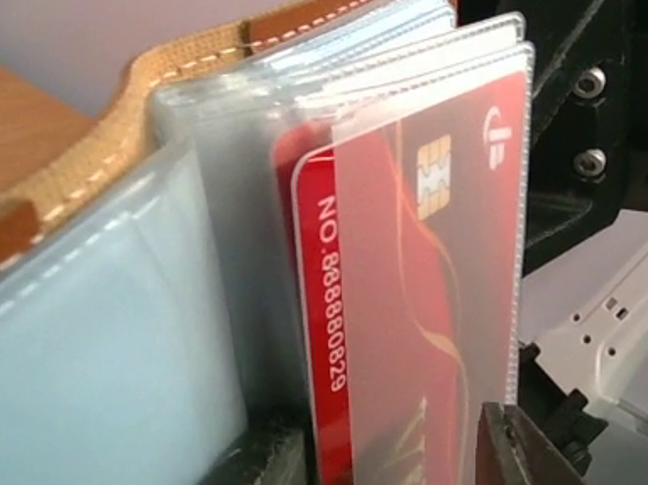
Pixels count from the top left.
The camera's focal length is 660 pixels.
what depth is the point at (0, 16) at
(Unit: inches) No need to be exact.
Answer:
Roughly 33 inches
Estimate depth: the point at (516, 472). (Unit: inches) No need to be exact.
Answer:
Roughly 3 inches
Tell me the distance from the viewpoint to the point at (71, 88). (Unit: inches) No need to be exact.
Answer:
Roughly 33 inches
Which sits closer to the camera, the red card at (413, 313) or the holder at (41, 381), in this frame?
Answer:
The holder
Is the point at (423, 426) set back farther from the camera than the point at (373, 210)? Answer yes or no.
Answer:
Yes
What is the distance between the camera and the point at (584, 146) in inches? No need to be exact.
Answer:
Roughly 6 inches
